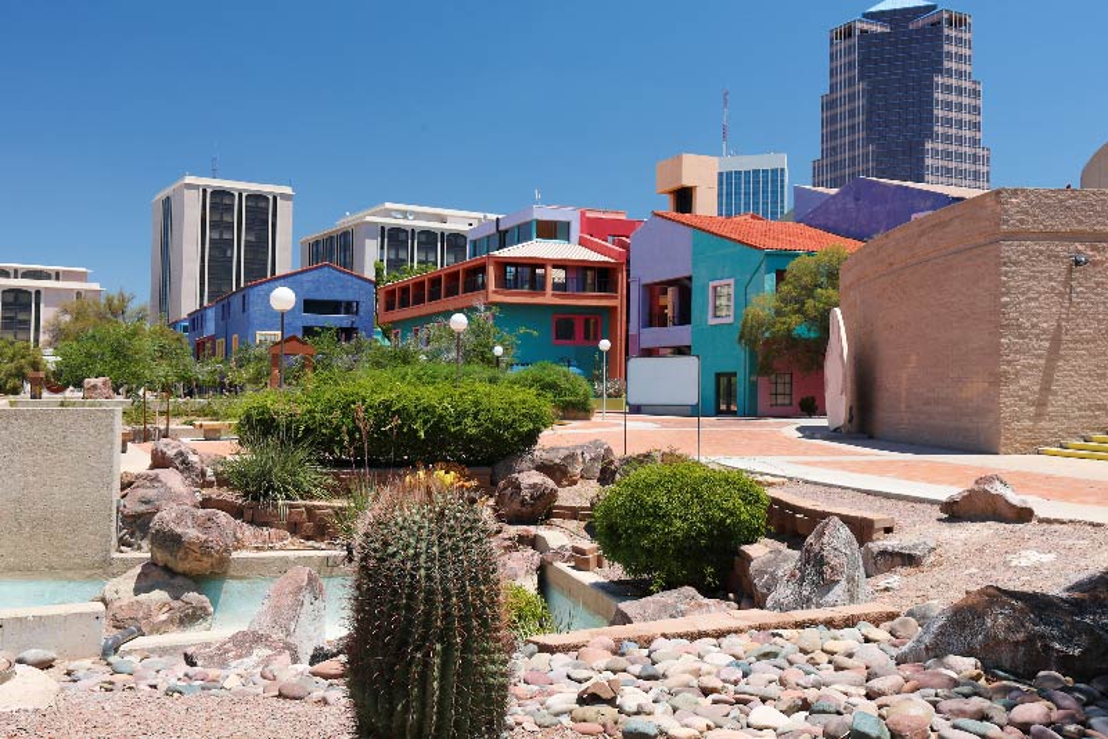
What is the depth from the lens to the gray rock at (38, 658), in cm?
623.0
